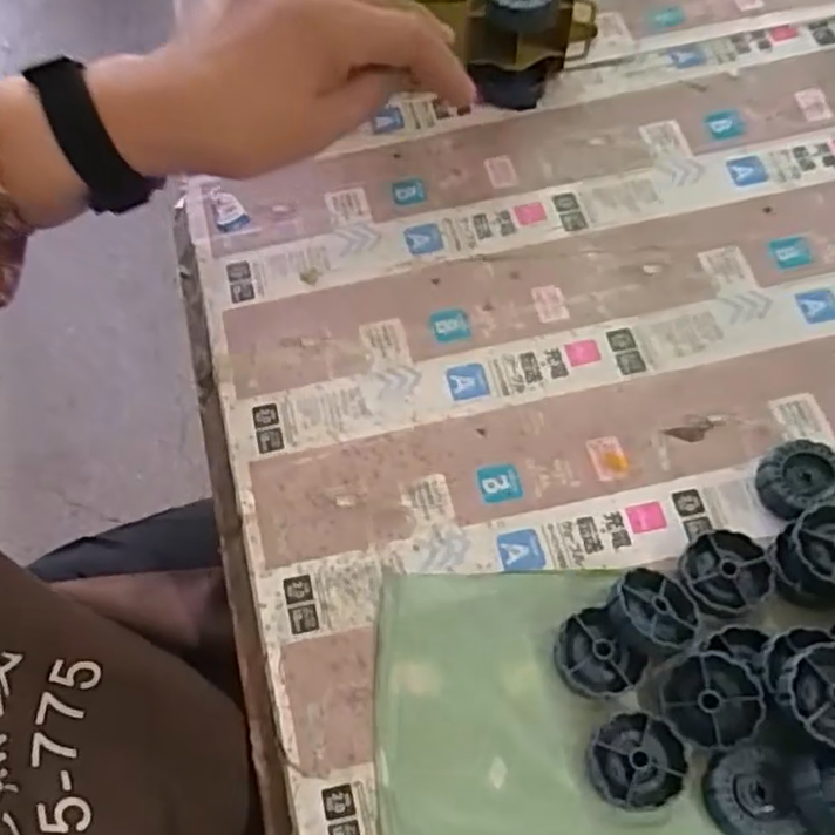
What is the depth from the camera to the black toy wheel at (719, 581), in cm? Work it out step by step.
Edge pixels: (679, 575), (771, 575)
Actual span across the view ~ 4.2 cm
Span in pixels = 771 - 679 = 92 px
Focal length ~ 800 px
Distance = focal length * actual span / span in pixels = 800 * 4.2 / 92 = 36.5 cm
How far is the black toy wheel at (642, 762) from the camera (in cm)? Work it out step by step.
Edge pixels: (585, 763), (687, 763)
Actual span across the view ~ 4.2 cm
Span in pixels = 687 - 585 = 102 px
Distance = focal length * actual span / span in pixels = 800 * 4.2 / 102 = 32.9 cm
